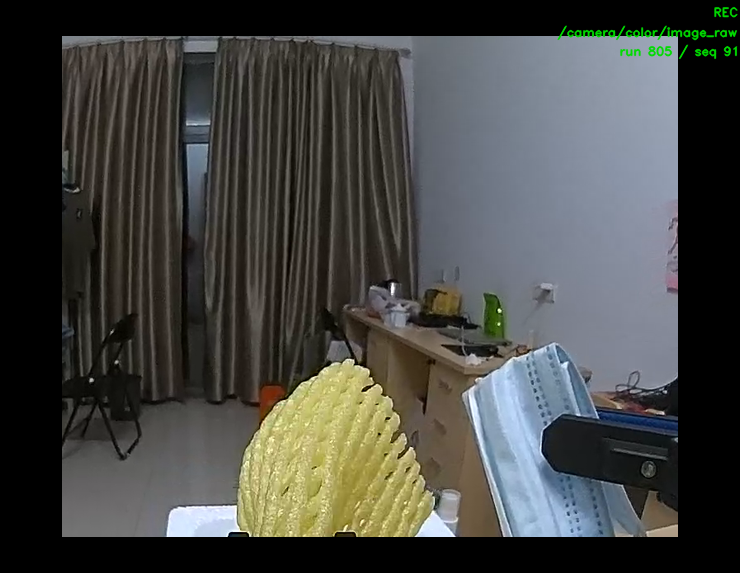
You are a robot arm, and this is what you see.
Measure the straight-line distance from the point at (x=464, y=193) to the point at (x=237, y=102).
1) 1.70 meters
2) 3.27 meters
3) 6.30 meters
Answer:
1)
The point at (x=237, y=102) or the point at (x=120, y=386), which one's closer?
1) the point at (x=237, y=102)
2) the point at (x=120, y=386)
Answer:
2)
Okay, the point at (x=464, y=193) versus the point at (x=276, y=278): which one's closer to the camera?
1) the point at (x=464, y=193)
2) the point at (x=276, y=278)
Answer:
1)
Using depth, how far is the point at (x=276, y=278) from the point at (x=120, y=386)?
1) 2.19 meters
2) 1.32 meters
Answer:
2)
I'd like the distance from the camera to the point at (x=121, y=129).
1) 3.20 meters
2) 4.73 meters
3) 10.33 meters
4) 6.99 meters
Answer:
1)
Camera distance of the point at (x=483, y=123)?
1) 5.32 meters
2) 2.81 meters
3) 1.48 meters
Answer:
2)
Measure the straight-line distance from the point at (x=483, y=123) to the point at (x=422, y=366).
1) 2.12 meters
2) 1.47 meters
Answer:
2)
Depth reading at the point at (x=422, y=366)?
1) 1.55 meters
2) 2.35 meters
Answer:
2)
